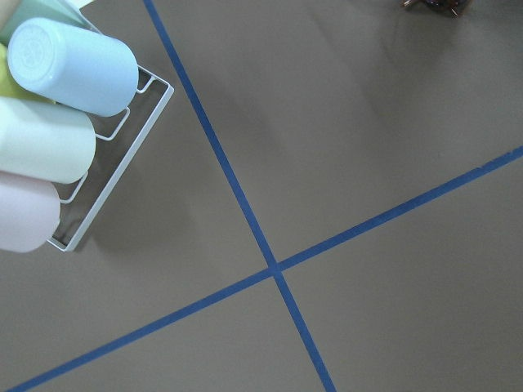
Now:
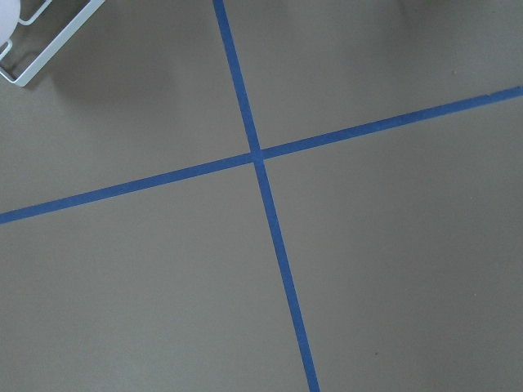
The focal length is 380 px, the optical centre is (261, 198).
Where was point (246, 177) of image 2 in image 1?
[269, 291]
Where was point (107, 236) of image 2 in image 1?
[157, 368]
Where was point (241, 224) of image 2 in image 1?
[273, 337]
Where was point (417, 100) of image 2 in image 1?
[411, 188]
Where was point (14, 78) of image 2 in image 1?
[65, 245]
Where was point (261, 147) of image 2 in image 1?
[277, 260]
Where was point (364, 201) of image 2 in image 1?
[385, 293]
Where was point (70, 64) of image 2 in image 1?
[107, 223]
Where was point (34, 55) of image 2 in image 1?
[78, 222]
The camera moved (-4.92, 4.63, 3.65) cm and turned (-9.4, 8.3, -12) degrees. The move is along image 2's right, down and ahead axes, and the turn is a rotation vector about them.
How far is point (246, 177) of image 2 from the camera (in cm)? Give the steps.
In image 1: (269, 291)
Lens distortion: small
With the camera's turn undone = (269, 291) rotated by (9.4, -8.3, 12) degrees = (202, 222)
Disparity in y = 222 − 177 = 45 px
Pixels from centre = 222 − 198 = 24 px
Depth = (focal length × move down − pixels from centre × move ahead) ÷ disparity = (380 × 4.63 − 24 × 3.65) ÷ 45 = (1759.4 − 87.6) ÷ 45 = 1671.8 ÷ 45 = 37.2 cm
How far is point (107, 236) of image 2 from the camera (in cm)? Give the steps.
In image 1: (157, 368)
Lens distortion: small
With the camera's turn undone = (157, 368) rotated by (9.4, -8.3, 12) degrees = (75, 275)
Disparity in y = 275 − 236 = 39 px
Pixels from centre = 275 − 198 = 77 px
Depth = (focal length × move down − pixels from centre × move ahead) ÷ disparity = (380 × 4.63 − 77 × 3.65) ÷ 39 = (1759.4 − 281.05) ÷ 39 = 1478.35 ÷ 39 = 37.9 cm
